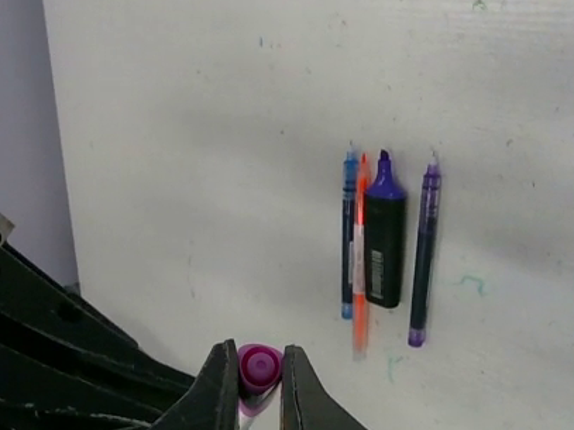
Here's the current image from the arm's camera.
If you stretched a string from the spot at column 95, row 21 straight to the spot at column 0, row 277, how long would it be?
42.1 centimetres
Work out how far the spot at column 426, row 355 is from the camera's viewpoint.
35.1 centimetres
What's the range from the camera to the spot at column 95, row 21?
55.1 centimetres
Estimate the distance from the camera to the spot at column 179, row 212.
51.7 centimetres
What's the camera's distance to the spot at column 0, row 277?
19.8 centimetres
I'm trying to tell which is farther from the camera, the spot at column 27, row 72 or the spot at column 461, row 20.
the spot at column 27, row 72
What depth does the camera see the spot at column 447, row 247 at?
32.4 centimetres
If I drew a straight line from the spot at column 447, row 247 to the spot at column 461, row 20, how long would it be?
12.3 centimetres
